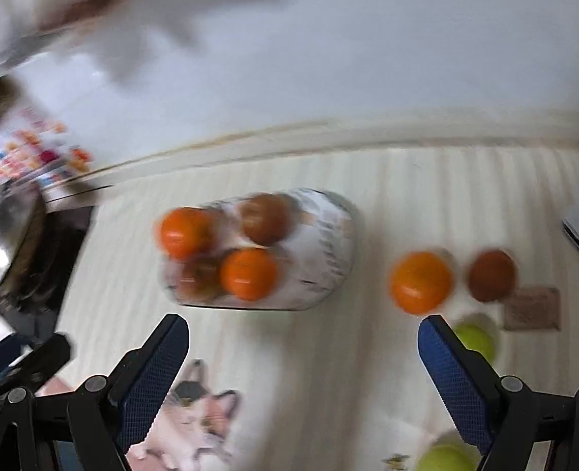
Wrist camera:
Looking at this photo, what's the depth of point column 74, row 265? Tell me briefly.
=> Roughly 58.0 centimetres.
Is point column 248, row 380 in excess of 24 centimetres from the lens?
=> Yes
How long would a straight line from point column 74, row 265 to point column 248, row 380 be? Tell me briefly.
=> About 50.8 centimetres apart.
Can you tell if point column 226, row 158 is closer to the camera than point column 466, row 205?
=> No
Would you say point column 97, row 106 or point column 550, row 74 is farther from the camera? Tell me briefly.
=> point column 97, row 106
